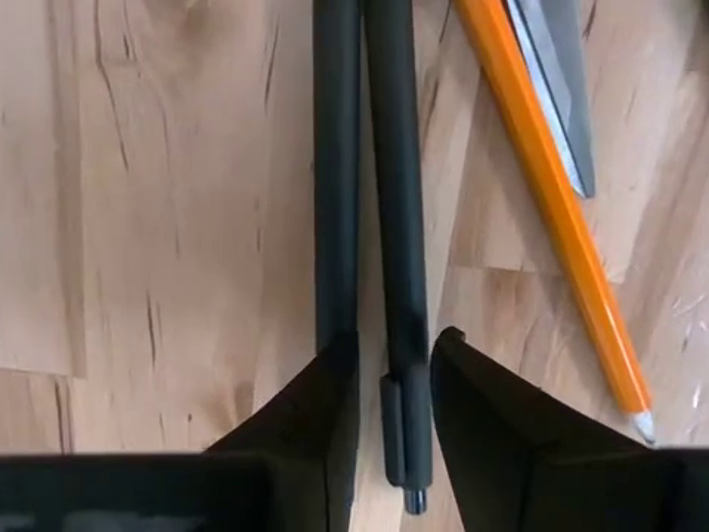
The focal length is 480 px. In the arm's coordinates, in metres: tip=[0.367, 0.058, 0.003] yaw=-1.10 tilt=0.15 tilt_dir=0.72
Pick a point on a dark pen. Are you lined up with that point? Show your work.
Dark pen: pixel (398, 222)
Spot straight below the gripper: (400, 346)
Offset right in the image ≈ -0.002 m
Offset up in the image ≈ 0.029 m
Image right, in the arm's axes = (cos(yaw), sin(yaw)) = (cos(-1.10), sin(-1.10)) = (0.454, -0.891)
Image up, in the arm's axes = (-sin(yaw), cos(yaw)) = (0.891, 0.454)
Move = offset right * image right + offset up * image up = -0.002 * (0.454, -0.891) + 0.029 * (0.891, 0.454) = (0.025, 0.015) m
Target = tip + move = (0.367, 0.058) + (0.025, 0.015) = (0.392, 0.073) m
Length of the move = sqrt(0.025^2 + 0.015^2) = 0.029 m
Lined up (within 0.02 m)? 0.029 >= 0.02, so no
